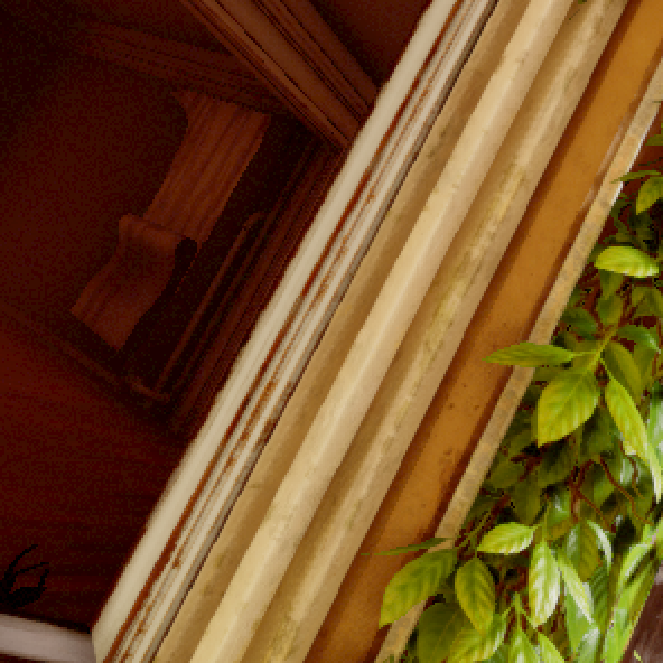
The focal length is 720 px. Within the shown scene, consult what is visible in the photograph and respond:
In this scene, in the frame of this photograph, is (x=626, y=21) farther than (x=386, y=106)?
No

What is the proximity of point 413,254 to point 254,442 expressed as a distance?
49 centimetres

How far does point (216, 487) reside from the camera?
58.7 inches

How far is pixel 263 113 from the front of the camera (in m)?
7.97

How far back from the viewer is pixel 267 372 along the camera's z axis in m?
1.52

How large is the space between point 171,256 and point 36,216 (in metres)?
2.68

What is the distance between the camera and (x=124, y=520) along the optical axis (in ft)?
13.8

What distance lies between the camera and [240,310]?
7.00 meters

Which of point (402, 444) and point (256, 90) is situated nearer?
point (402, 444)

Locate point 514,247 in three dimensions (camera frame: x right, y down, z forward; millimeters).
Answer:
(374, -173, 1408)

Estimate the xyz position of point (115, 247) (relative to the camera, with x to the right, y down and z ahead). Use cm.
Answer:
(-239, -99, 846)

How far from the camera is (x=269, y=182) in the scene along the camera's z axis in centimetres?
761

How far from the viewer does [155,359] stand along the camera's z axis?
7661 millimetres

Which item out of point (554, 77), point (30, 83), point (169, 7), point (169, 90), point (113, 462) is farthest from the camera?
point (30, 83)

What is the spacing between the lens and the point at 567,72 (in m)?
1.42

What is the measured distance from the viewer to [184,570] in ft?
4.84

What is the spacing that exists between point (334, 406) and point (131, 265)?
278 inches

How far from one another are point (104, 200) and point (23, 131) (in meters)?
2.20

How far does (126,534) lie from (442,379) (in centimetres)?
306

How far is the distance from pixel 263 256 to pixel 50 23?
18.1 ft

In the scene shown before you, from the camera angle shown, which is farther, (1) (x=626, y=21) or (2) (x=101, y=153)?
(2) (x=101, y=153)

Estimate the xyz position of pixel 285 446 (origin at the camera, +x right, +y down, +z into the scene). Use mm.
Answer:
(-82, 225, 1485)

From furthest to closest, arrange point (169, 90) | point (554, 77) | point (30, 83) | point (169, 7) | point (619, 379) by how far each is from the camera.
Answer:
point (30, 83) → point (169, 90) → point (169, 7) → point (554, 77) → point (619, 379)
